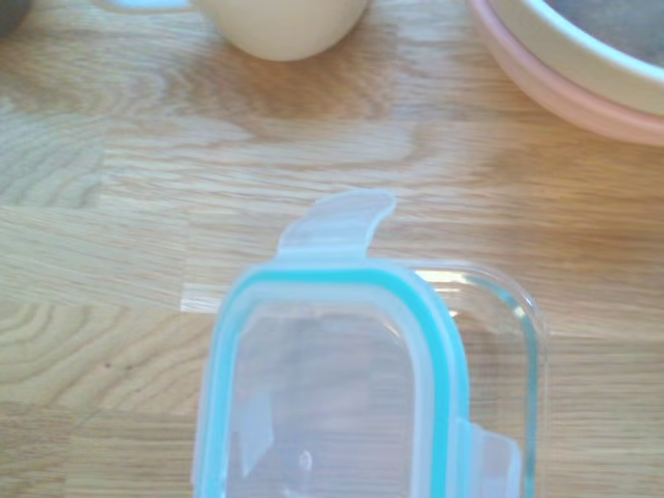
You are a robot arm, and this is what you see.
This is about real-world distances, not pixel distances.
Measured point to point, the spot at pixel (582, 219) and the spot at pixel (488, 109) are 7.0 centimeters apart.
The distance between the lens and the spot at pixel (488, 109) is 30.7 centimeters.
The camera depth at the spot at pixel (49, 270) is 32.7 centimeters.
Relative to the camera, the spot at pixel (26, 84) sits at a depth of 34.2 centimeters.
